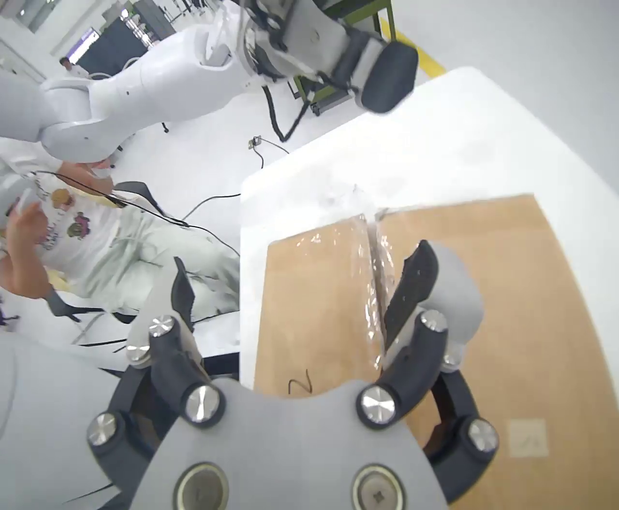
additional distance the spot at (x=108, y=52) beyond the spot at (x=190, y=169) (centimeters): 106.8
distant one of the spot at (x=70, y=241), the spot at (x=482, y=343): spot at (x=70, y=241)
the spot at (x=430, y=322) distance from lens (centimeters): 7.0
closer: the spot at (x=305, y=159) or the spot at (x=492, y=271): spot at (x=492, y=271)
